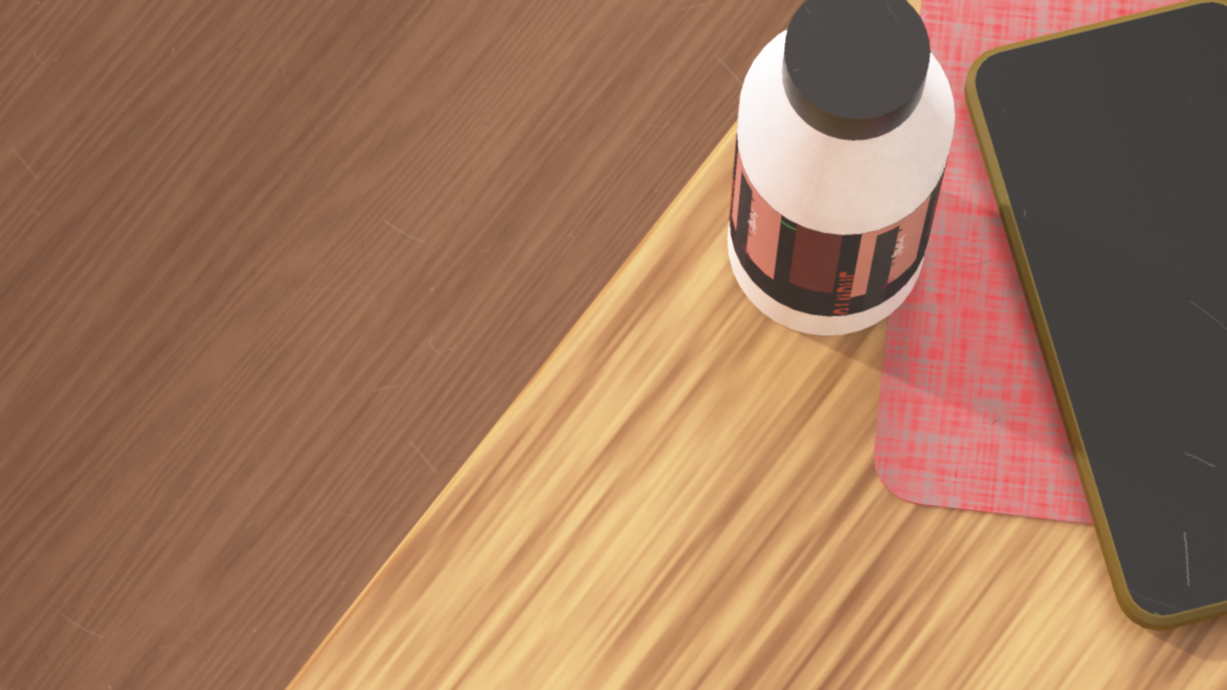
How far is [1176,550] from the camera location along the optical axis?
3.034ft

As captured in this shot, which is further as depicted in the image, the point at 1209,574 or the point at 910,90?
the point at 1209,574

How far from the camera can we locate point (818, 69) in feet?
2.741

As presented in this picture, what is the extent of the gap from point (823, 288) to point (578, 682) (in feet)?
0.344

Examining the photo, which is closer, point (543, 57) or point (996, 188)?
point (996, 188)

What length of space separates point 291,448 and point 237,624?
7.5cm

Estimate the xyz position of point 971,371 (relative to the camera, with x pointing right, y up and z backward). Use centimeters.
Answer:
(8.3, -0.6, -94.6)

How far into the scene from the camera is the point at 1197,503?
3.044 ft

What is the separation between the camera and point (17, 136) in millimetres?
1671

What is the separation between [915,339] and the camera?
0.948 m

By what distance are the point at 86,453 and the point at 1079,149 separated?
0.755 m

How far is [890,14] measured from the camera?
83.9 centimetres

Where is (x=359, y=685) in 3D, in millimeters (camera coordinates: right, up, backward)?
(-57, -77, -925)

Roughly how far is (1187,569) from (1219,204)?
3.45 inches

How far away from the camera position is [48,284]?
165.3cm

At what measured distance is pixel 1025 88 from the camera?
0.957 m

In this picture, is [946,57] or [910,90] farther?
[946,57]
